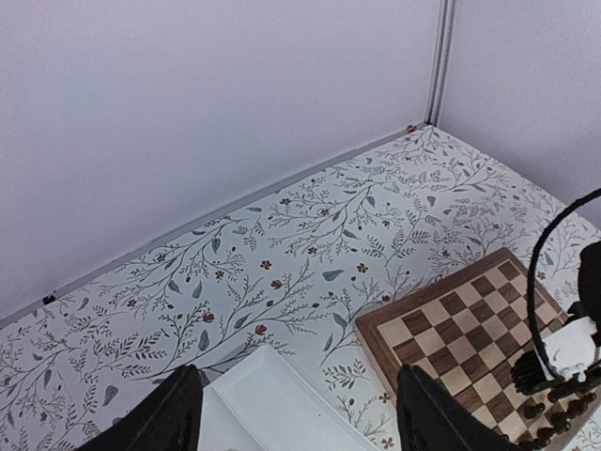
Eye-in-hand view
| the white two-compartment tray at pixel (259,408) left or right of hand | left |
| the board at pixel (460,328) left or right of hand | right |
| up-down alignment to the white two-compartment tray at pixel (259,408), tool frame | 24 cm down |
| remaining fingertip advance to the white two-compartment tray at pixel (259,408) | 13 cm |
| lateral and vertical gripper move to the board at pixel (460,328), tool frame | 20 cm right, 18 cm down |
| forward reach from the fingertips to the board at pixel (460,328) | 20 cm |
